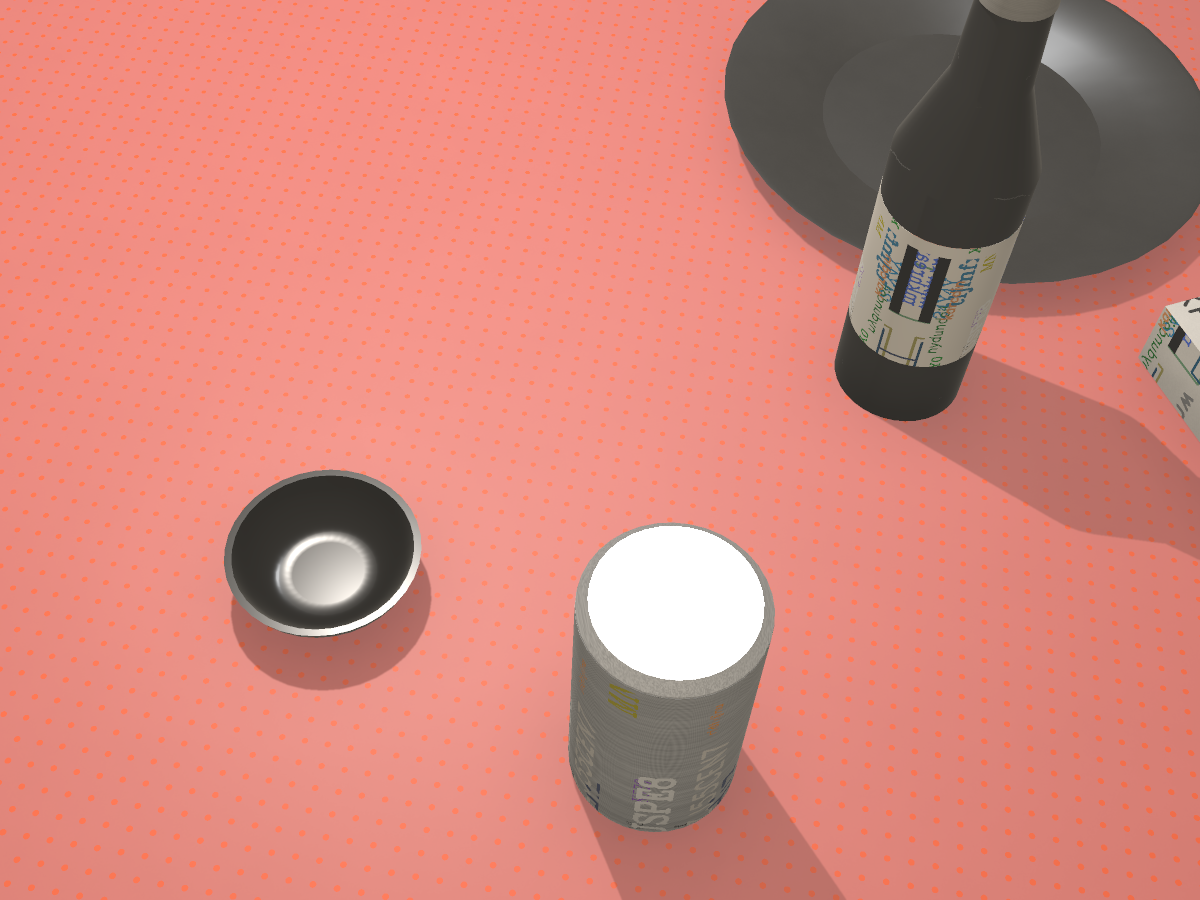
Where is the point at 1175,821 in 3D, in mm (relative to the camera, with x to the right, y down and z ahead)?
(224, 145, 569)

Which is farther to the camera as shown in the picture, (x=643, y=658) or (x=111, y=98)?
(x=111, y=98)

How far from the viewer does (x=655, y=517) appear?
2.111ft

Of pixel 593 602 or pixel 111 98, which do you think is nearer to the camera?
pixel 593 602

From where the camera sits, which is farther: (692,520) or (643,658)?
(692,520)

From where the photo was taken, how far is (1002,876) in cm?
55.4

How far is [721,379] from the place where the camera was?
690 millimetres

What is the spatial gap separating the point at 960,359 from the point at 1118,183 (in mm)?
188

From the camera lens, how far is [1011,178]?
564mm

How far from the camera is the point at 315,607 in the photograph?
60.6 cm

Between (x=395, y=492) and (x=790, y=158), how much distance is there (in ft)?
0.95

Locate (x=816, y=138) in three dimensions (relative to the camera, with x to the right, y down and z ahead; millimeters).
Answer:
(116, -166, 781)

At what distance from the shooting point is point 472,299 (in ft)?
2.34

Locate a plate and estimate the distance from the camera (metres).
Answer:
(884, 55), 0.827 metres

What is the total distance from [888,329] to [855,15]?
0.28m

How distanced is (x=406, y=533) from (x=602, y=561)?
0.497ft

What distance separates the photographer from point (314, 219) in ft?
2.43

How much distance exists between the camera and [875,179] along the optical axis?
0.77 m
